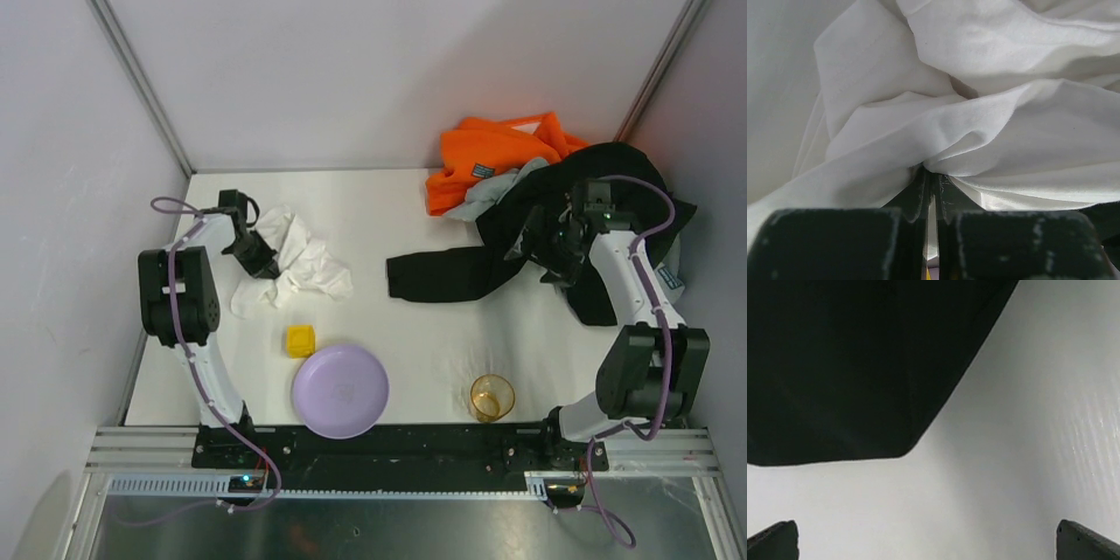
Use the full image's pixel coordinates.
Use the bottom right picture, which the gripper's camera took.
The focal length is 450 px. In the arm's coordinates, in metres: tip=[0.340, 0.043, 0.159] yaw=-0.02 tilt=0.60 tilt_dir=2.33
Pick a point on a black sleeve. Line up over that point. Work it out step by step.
Black sleeve: pixel (879, 341)
Going straight down, the gripper lands at: (1031, 408)
Gap right in the image ≈ -0.081 m
Gap up in the image ≈ 0.038 m
Image right, in the arm's axes = (cos(yaw), sin(yaw)) = (cos(-0.02), sin(-0.02)) = (1.000, -0.020)
Image up, in the arm's axes = (-sin(yaw), cos(yaw)) = (0.020, 1.000)
Move = gap right × image right + gap up × image up = -0.081 × (1.000, -0.020) + 0.038 × (0.020, 1.000) = (-0.080, 0.040) m
New position = tip + move = (0.340, 0.043) + (-0.080, 0.040) = (0.260, 0.083) m
Distance to move = √((-0.080)² + 0.040²) = 0.089 m
Lined up already (within 0.02 m)? 0.089 ≥ 0.02, so no
